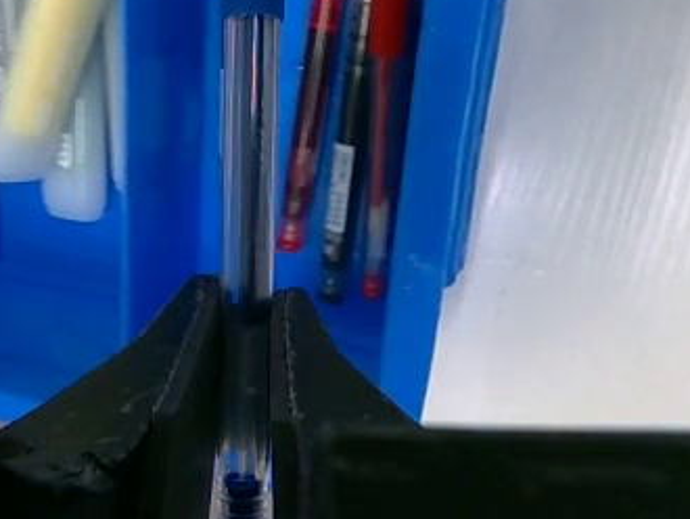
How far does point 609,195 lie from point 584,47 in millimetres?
47

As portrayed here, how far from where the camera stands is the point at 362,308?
0.290 m

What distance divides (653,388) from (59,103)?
217 millimetres

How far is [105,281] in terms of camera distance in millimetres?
305

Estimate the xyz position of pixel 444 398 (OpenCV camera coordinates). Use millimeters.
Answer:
(35, 50, 304)

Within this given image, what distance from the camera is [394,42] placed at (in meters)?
0.244

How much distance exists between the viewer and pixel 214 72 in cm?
26.8

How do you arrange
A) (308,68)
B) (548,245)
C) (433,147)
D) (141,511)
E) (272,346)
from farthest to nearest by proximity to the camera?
1. (548,245)
2. (308,68)
3. (433,147)
4. (272,346)
5. (141,511)

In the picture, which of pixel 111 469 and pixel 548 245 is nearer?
pixel 111 469

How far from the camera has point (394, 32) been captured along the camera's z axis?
0.243 meters

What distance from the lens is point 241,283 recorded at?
12.8 cm

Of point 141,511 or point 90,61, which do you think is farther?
point 90,61

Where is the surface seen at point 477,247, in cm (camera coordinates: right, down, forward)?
(4.4, -0.4, 27.9)

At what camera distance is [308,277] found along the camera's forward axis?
0.290m

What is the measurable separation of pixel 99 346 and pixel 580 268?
15.9cm

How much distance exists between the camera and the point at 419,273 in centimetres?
19.6

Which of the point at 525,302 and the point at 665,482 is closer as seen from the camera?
the point at 665,482

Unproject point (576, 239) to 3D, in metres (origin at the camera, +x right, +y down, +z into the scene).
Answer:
(0.074, -0.007, 0.271)

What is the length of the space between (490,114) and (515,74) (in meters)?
0.014

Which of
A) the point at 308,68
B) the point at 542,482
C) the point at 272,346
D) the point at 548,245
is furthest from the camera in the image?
the point at 548,245

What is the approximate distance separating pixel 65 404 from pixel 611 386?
0.774ft

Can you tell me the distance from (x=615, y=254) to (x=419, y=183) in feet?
0.357

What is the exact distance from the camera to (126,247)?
9.56 inches
